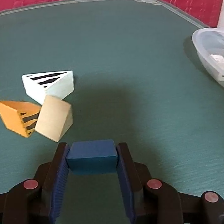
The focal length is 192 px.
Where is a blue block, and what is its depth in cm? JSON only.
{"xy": [92, 156], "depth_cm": 10.6}
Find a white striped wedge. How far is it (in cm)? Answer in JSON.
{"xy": [50, 83], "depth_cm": 19.2}
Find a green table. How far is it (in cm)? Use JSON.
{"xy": [140, 53], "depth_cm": 29.7}
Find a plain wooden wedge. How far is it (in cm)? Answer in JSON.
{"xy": [54, 117], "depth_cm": 17.7}
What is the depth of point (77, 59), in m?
0.279
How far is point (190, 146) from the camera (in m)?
0.172
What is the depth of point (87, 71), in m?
0.258
